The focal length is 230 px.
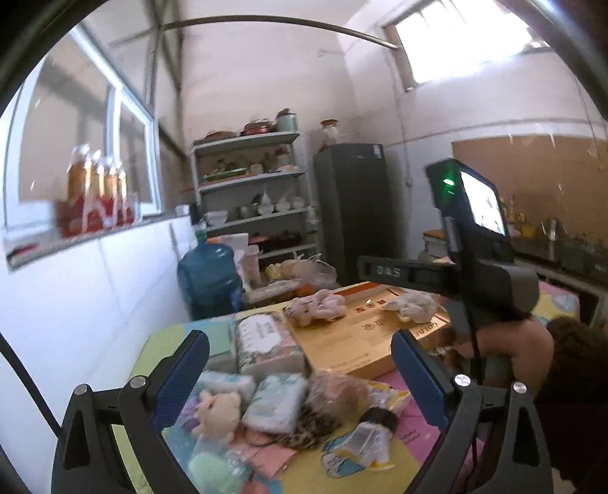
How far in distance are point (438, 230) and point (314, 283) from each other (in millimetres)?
859

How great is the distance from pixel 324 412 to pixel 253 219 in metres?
1.881

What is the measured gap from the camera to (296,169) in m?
1.997

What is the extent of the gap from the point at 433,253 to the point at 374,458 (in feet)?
4.488

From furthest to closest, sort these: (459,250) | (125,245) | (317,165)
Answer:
(317,165)
(125,245)
(459,250)

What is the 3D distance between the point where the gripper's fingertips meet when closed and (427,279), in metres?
0.087

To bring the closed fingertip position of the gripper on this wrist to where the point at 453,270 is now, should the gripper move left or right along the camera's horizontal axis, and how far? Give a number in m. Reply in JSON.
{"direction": "right", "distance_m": 0.098}

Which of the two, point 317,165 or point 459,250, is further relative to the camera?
point 317,165

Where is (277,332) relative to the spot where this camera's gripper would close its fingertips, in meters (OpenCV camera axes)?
(-0.034, 0.062, 0.200)

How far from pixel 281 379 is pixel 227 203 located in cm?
209.5

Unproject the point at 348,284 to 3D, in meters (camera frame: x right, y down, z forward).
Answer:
(0.439, 0.172, 2.152)

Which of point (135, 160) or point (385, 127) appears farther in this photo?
point (385, 127)

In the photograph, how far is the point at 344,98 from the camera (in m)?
2.217

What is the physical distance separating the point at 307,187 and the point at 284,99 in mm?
1111

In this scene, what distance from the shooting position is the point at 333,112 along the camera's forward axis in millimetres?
2223

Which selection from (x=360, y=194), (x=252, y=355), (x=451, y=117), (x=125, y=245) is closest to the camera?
(x=252, y=355)

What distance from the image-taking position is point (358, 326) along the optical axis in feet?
1.326

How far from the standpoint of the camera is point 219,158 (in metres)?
2.003

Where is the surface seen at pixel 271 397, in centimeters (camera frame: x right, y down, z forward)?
(-3.3, 14.5, 22.6)

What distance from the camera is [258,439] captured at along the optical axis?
0.645 ft

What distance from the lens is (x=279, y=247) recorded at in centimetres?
213.7

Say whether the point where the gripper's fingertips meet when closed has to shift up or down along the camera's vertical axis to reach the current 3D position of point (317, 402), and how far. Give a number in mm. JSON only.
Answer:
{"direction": "down", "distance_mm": 107}

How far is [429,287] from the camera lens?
13.5 centimetres

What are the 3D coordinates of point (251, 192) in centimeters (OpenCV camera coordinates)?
(-48.7, -71.9, 217.3)

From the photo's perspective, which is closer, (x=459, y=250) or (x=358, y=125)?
(x=459, y=250)

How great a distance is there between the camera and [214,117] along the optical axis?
6.211 ft

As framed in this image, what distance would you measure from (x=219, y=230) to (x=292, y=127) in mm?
1138
